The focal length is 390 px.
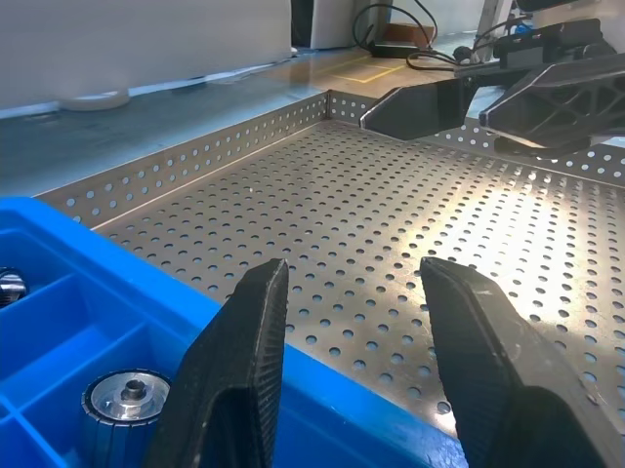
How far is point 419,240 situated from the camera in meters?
0.302

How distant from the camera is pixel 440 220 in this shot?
327mm

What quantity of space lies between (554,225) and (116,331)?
0.337 m

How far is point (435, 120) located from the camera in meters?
0.208

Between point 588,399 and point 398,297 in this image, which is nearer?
point 588,399

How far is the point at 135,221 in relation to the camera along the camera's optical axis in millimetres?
309

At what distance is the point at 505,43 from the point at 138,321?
22.8 cm

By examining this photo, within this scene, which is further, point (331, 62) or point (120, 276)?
point (331, 62)

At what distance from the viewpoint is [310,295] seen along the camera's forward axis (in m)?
0.243

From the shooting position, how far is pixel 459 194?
14.55 inches

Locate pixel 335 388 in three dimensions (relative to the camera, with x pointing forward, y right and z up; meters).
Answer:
(0.123, 0.007, -0.050)

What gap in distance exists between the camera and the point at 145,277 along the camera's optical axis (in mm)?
167

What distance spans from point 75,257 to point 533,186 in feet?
1.324

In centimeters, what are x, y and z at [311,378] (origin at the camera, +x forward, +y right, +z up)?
(12.6, -0.1, -4.8)

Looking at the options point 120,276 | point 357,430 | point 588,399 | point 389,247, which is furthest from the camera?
point 389,247

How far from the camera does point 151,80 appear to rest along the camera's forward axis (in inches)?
23.94

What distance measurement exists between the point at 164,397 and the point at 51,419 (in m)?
0.040

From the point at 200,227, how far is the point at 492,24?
839mm

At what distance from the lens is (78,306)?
0.191 meters

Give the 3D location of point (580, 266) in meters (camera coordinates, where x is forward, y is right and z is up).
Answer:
(0.276, 0.195, -0.023)

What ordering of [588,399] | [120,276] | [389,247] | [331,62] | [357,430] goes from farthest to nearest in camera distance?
[331,62] > [389,247] > [120,276] > [357,430] > [588,399]

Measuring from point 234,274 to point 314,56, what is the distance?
846 millimetres
